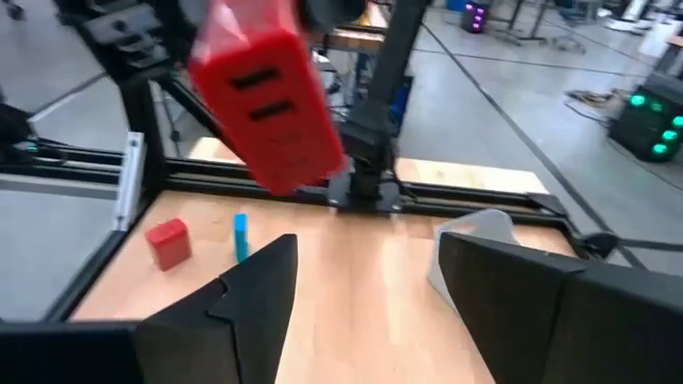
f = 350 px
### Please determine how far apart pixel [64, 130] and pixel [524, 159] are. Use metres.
3.28m

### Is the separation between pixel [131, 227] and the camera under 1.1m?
yes

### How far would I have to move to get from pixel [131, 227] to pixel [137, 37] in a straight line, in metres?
0.43m

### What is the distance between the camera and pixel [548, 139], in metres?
2.99m

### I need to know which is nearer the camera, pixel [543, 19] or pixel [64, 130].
pixel [64, 130]

